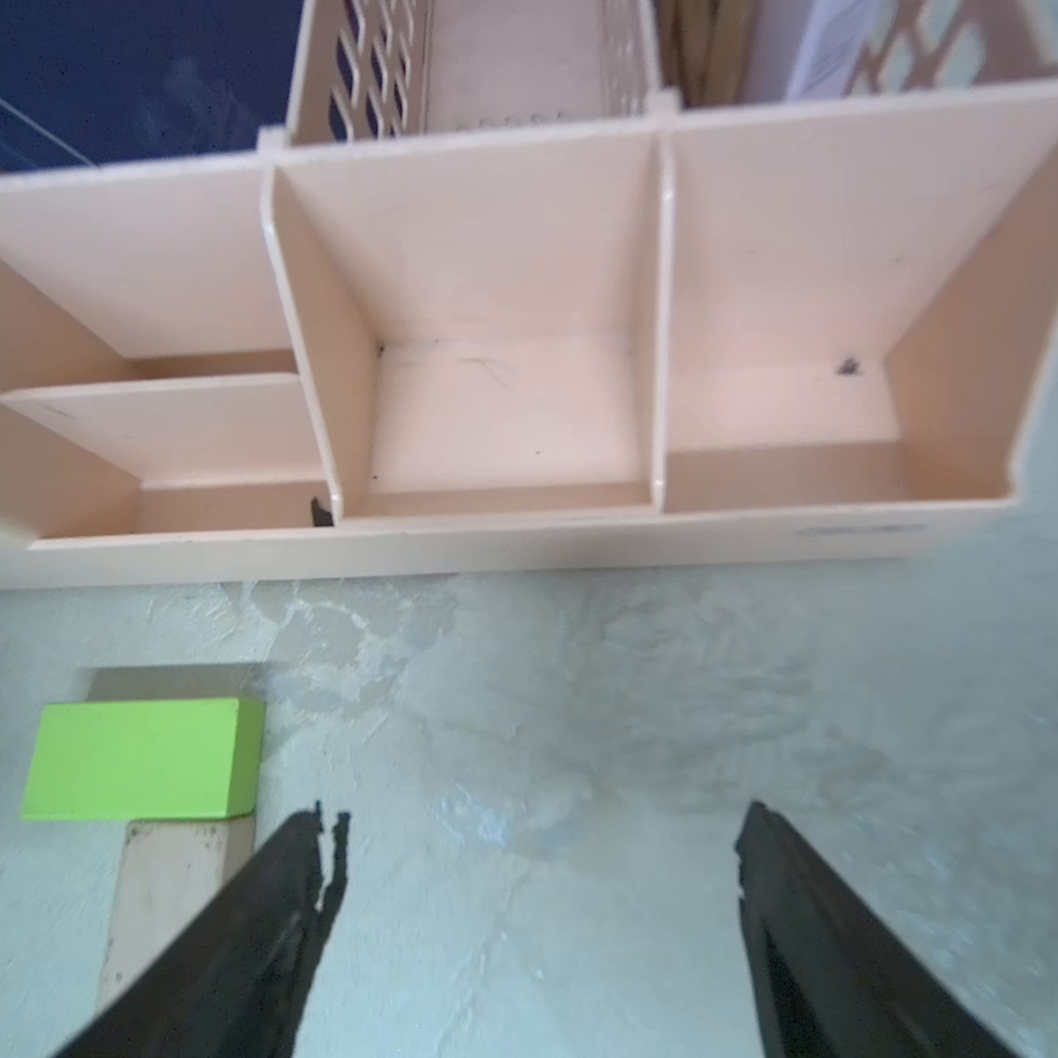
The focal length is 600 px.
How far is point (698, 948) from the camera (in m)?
0.156
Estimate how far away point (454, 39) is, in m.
0.263
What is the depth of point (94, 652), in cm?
19.5
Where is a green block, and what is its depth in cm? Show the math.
Pixel: (122, 758)
Edges: (33, 760), (259, 758)
Apparent span = sqrt((259 - 33)**2 + (760 - 758)**2) = 226 px
Physical span ~ 6.4 cm
Distance from the camera = focal length * physical span / apparent span = 600 * 6.4 / 226 = 17.0 cm
